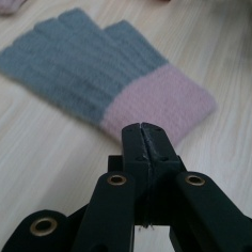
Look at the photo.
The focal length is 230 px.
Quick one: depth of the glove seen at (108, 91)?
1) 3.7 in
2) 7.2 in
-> 2)
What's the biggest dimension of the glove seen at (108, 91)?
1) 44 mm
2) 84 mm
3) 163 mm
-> 3)
